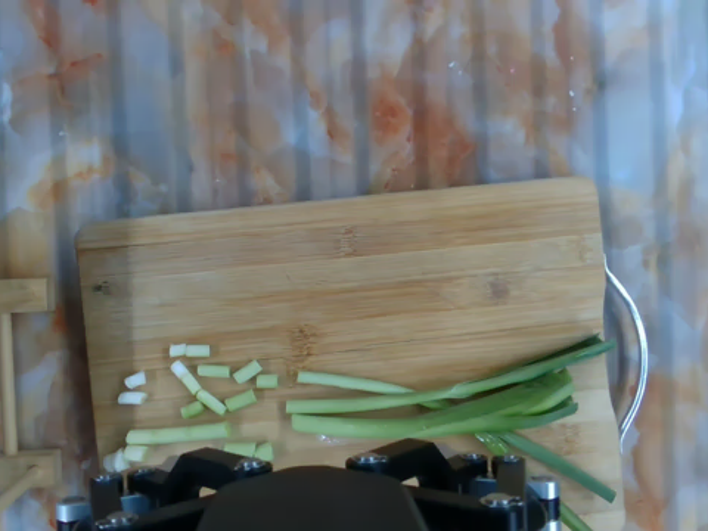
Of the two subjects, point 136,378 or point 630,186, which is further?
point 630,186

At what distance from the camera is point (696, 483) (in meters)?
0.469

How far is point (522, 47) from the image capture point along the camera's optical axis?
46.0 cm

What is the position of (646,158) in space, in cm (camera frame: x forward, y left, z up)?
(46.7, -19.8, 7.2)

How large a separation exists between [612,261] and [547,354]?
81mm

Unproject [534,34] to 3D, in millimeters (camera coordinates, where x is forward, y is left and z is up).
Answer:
(461, -121, 156)

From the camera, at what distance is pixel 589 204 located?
44.7 centimetres

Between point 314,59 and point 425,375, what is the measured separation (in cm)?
22.2

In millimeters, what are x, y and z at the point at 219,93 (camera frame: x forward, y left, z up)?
(444, 90, 115)

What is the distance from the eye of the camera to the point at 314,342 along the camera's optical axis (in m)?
0.430

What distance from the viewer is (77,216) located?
1.431ft

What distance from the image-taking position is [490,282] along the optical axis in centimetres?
44.1

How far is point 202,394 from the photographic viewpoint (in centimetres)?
41.9

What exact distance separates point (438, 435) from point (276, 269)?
148mm

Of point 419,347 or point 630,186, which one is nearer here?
point 419,347

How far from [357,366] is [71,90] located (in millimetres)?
263

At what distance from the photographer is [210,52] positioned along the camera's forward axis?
0.443 metres

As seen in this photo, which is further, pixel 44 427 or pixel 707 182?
pixel 707 182

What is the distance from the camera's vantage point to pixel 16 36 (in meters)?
0.433

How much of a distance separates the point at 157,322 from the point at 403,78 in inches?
9.05

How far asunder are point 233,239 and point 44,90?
16.1 centimetres
